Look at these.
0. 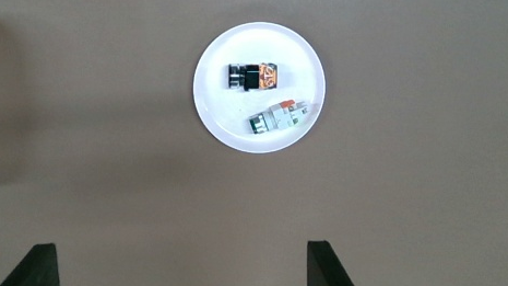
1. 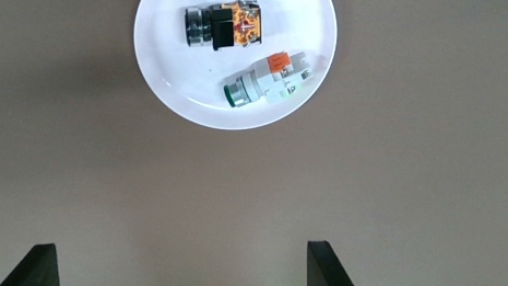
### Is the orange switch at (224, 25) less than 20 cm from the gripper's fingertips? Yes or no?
No.

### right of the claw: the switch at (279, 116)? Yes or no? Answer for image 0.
Yes.

